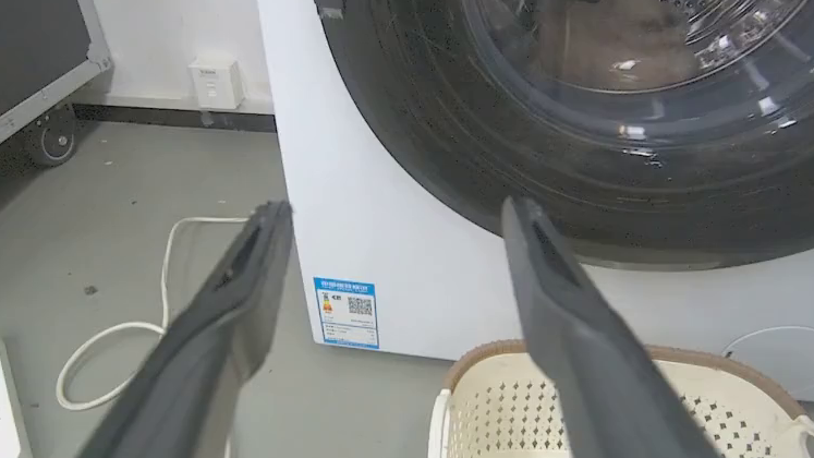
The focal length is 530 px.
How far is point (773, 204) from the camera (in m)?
0.389
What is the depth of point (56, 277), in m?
0.809
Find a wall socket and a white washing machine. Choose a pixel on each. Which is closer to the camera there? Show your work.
Wall socket: pixel (213, 82), depth: about 109.8 cm
White washing machine: pixel (409, 314), depth: about 58.6 cm
Comparison: 58.6 < 109.8
Closer to the camera: white washing machine
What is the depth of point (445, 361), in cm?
64.9
